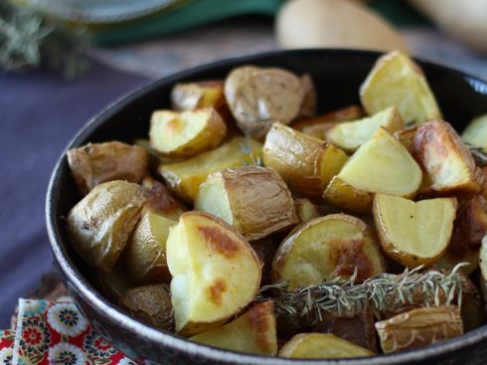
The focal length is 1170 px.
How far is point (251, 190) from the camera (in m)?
0.498
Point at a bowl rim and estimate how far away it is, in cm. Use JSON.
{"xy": [319, 363], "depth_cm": 43.6}
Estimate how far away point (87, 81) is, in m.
0.818
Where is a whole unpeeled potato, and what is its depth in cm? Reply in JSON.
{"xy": [334, 24], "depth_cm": 77.6}
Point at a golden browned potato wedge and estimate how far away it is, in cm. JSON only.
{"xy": [209, 272], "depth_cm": 45.8}
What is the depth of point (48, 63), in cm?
83.4
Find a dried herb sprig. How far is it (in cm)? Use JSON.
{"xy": [367, 294], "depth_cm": 47.6}
